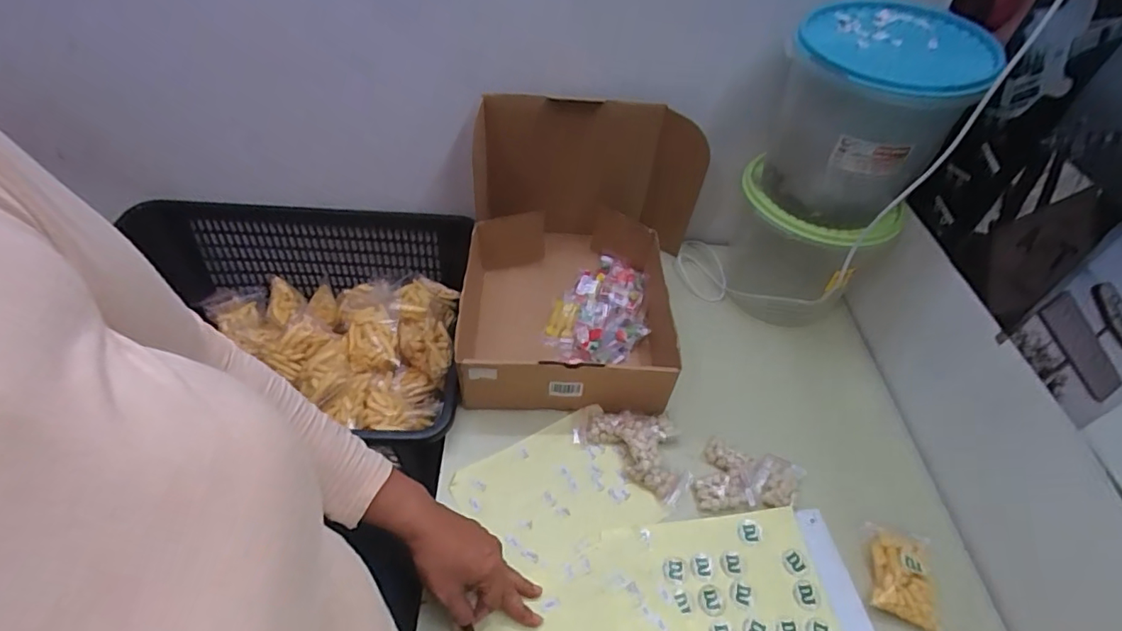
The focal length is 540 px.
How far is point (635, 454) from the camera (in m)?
0.641
